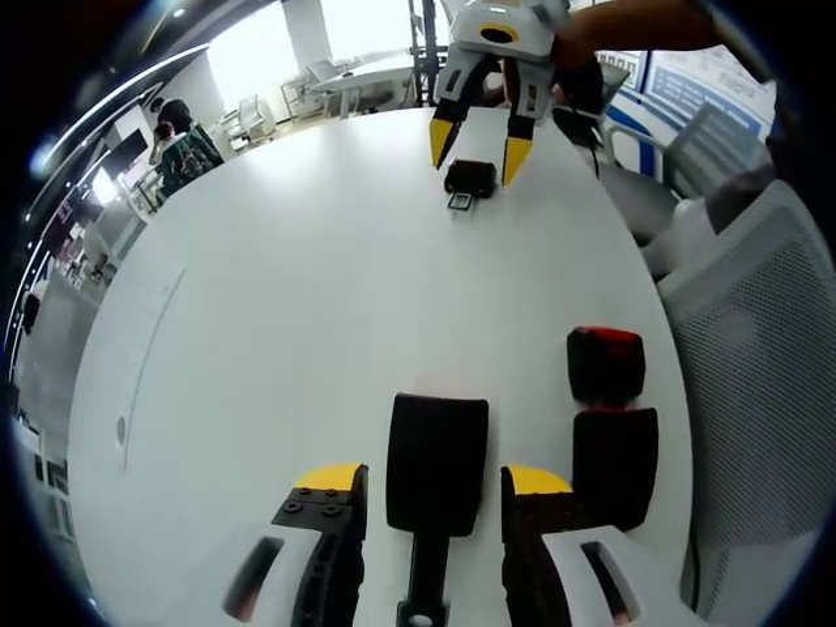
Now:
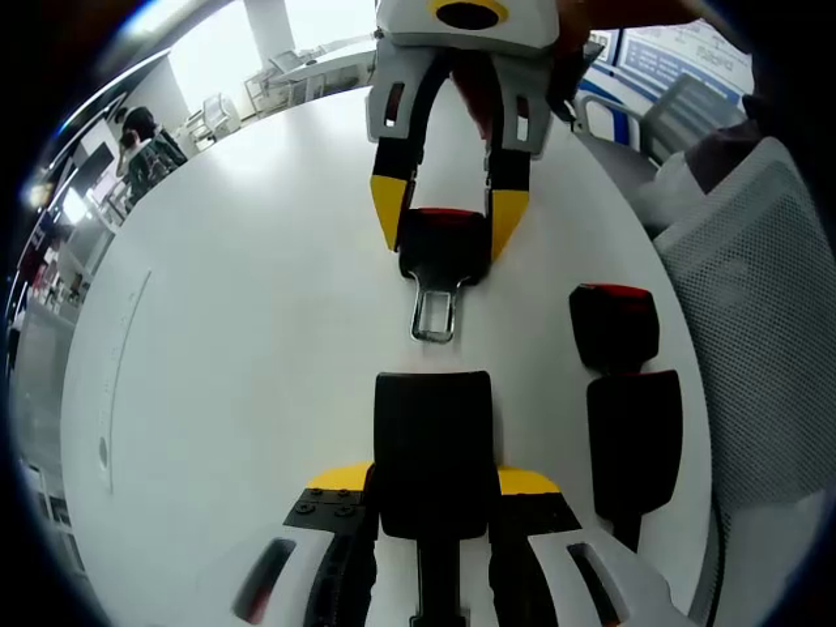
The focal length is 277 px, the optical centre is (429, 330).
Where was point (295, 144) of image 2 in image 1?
[332, 159]
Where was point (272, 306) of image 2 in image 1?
[301, 315]
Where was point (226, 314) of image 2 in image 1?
[257, 316]
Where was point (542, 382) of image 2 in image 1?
[534, 409]
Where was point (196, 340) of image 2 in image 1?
[225, 335]
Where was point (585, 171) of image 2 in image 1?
[602, 212]
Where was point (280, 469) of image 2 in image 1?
[293, 459]
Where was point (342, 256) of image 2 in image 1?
[369, 278]
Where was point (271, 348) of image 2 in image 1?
[297, 352]
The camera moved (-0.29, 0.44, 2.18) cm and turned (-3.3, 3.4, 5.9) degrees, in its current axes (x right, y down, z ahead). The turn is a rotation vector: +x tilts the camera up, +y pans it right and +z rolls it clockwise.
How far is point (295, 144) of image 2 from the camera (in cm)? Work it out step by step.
Match in image 1: (332, 159)
Lens distortion: too large to triangulate
Depth by eye ≈ 27.8 cm
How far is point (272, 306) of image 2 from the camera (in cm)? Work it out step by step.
Match in image 1: (301, 315)
Lens distortion: too large to triangulate
Depth by eye ≈ 16.9 cm
